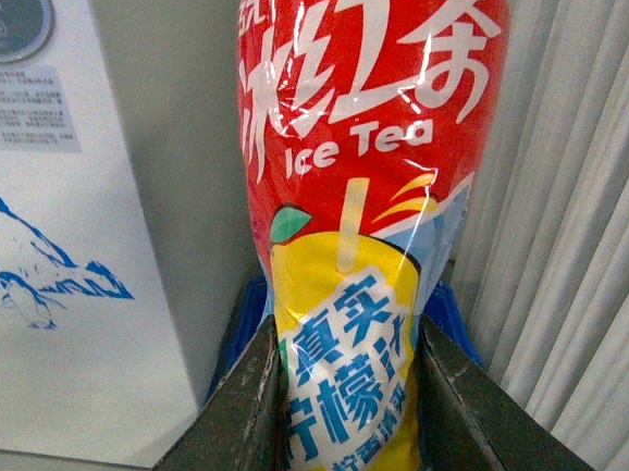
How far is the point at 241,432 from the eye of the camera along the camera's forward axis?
0.066 meters

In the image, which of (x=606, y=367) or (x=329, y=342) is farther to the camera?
(x=606, y=367)

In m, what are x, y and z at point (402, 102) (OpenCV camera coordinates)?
(0.015, -0.023, 0.074)

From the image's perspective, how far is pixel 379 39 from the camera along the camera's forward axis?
73 mm

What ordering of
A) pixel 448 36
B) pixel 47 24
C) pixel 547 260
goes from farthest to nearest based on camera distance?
pixel 547 260 → pixel 47 24 → pixel 448 36

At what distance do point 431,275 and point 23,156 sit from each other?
0.388 m

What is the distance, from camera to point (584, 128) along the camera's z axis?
42.6cm

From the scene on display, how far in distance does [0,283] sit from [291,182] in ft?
1.605

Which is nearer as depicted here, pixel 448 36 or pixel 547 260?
pixel 448 36

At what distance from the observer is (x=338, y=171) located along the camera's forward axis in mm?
75

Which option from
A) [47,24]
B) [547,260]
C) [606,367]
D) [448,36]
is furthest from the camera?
[547,260]

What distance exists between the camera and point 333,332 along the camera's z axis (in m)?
0.077

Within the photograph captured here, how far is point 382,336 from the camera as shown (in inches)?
3.04

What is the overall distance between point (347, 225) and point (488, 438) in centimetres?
4.0

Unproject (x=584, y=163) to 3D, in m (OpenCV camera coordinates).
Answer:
(0.265, -0.071, 0.424)

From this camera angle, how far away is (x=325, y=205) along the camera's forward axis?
0.076 m

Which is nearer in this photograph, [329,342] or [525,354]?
[329,342]

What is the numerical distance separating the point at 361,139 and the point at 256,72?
25 millimetres

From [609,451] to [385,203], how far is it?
18.46 inches

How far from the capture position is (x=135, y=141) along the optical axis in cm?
35.5

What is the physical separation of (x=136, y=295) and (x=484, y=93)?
42.8 centimetres

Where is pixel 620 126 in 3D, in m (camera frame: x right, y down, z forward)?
(0.255, -0.091, 0.360)

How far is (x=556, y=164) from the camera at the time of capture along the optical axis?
491 millimetres
